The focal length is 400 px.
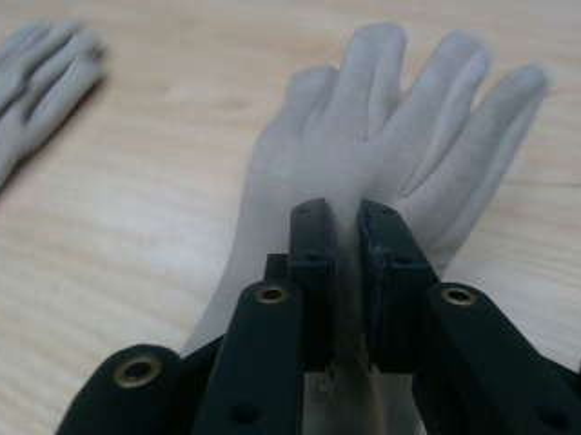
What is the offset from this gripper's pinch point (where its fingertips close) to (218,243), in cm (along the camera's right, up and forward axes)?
(-4.3, -0.3, 5.9)

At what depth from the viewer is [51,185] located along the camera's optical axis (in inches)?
7.64

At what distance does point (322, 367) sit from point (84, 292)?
0.402 ft

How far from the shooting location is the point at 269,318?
6.6 cm

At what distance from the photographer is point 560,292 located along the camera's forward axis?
15.2 cm

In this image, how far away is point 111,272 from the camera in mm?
167

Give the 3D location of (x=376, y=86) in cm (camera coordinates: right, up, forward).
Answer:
(3.9, 6.0, 17.7)

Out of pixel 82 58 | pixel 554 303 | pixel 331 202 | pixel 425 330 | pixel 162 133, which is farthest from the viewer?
pixel 82 58

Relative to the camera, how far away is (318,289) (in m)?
0.077

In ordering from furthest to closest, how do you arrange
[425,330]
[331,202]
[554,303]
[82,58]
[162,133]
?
[82,58], [162,133], [554,303], [331,202], [425,330]

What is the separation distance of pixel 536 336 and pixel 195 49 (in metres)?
0.240

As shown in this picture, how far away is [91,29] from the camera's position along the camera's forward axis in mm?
269

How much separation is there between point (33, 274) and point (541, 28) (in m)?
0.320

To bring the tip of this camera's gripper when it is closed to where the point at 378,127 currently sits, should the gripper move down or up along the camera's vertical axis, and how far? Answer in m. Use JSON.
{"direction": "up", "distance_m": 0.046}

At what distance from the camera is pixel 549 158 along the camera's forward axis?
0.625 feet

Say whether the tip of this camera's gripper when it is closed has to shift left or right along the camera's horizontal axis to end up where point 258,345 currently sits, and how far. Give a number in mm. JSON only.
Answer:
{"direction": "left", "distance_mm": 17}

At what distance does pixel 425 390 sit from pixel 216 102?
0.192 metres

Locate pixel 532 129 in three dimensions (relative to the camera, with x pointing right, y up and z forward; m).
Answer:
(0.127, 0.046, 0.202)

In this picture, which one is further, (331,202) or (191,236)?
(191,236)

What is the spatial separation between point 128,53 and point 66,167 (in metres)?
0.095

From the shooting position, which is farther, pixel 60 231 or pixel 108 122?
pixel 108 122

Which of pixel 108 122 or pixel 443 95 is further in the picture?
pixel 108 122

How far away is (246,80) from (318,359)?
0.190m

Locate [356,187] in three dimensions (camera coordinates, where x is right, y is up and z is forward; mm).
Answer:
(22, 10, 133)

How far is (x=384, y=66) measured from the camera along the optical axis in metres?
0.182

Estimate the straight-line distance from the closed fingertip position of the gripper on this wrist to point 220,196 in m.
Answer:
0.088

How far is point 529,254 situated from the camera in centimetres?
16.2
